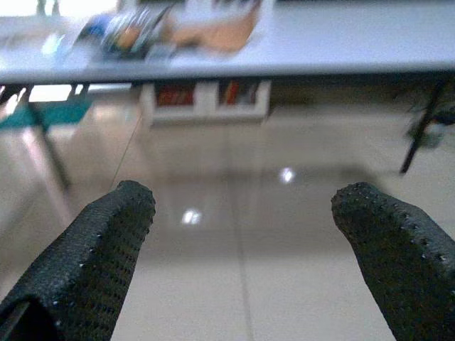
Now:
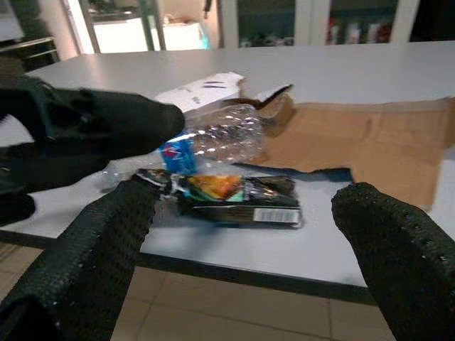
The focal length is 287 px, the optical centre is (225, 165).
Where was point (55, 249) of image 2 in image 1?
on the gripper
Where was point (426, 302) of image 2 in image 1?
on the gripper
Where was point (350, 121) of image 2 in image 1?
[211, 29]
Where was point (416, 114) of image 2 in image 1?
[242, 21]
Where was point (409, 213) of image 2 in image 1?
on the gripper
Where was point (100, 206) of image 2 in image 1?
on the gripper
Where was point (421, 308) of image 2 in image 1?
on the gripper
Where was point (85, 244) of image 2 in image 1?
on the gripper
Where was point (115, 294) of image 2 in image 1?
on the gripper
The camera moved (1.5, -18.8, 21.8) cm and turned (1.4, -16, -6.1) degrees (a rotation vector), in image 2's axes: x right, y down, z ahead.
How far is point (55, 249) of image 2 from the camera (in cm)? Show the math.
Same point in image 1: it moves with the camera, so can't triangulate
Depth by eye ≈ 6.0 cm
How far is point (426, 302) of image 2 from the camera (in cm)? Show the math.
Same point in image 1: it moves with the camera, so can't triangulate
Depth by eye ≈ 6.0 cm
